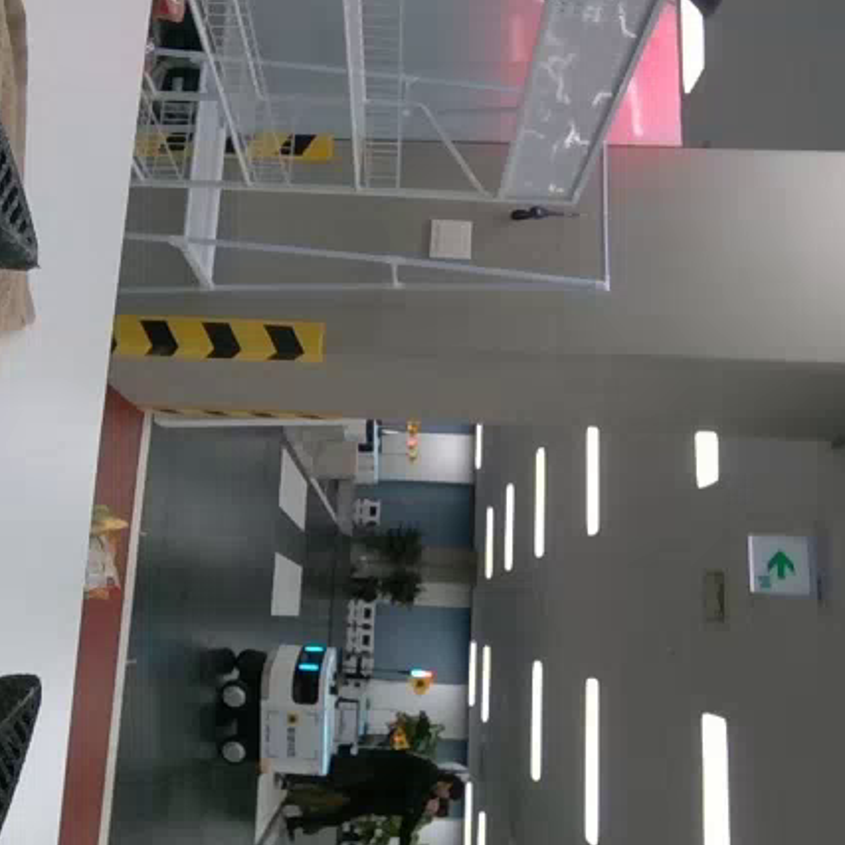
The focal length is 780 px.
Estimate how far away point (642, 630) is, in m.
5.125
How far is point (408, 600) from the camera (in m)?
10.818
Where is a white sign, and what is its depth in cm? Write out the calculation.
Location: (780, 561)
Edges: (751, 565), (810, 565)
Size in the image = 810 − 751 = 59 px
Real size ≈ 23.0 cm
Distance from the camera = focal length × real size / size in the image = 780 × 23.0 / 59 = 304.1 cm
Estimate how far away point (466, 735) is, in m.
10.737
